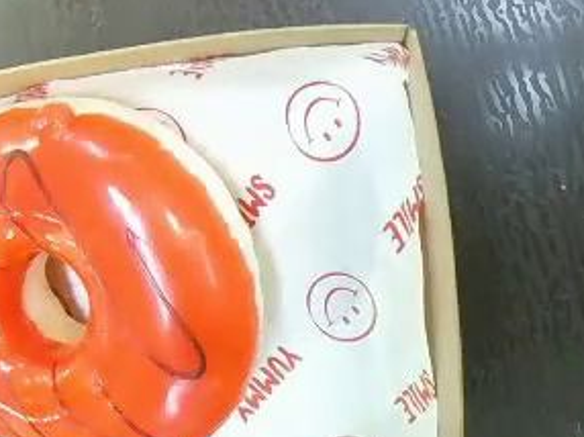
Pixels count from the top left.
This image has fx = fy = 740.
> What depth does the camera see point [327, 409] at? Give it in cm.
About 17.9 cm.
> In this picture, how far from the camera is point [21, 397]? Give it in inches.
About 6.3 in.
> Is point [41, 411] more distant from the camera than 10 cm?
Yes.
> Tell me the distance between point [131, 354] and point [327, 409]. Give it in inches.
About 2.1 in.
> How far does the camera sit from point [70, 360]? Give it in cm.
About 15.8 cm.
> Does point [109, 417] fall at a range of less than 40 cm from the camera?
Yes.
